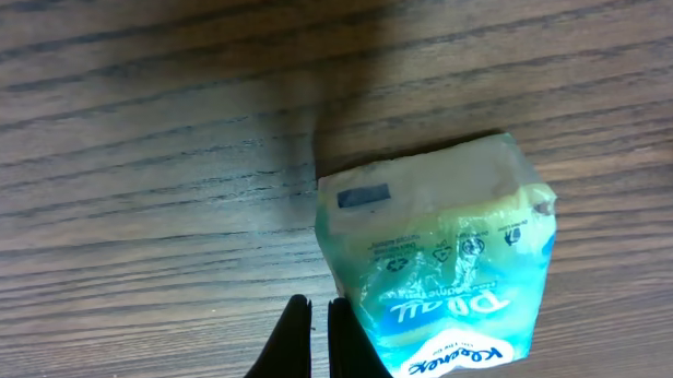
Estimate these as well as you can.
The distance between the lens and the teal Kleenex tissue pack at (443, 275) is 8 cm.
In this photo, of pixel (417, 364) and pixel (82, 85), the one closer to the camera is pixel (82, 85).
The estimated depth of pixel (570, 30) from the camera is 8 cm.
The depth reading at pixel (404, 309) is 9 cm.
